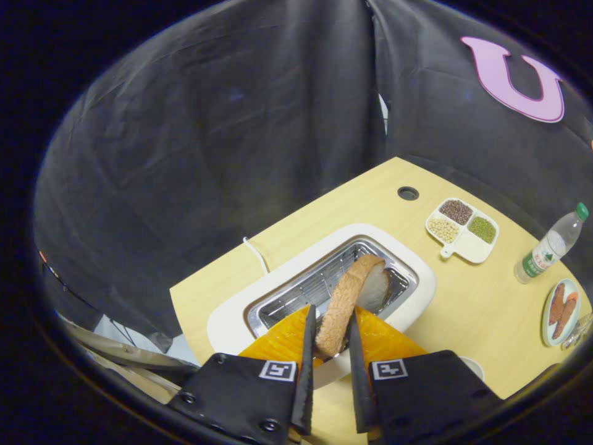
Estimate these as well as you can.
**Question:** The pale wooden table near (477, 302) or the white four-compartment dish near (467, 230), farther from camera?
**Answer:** The white four-compartment dish is further.

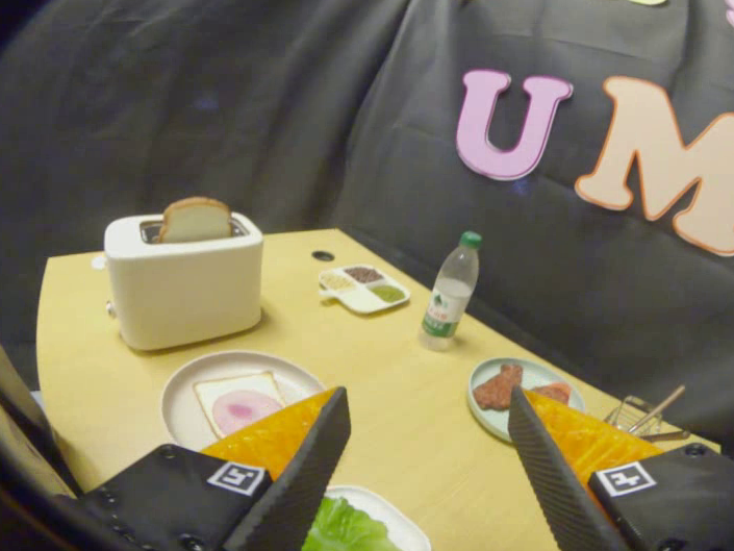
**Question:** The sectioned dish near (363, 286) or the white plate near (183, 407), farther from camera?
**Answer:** The sectioned dish is further.

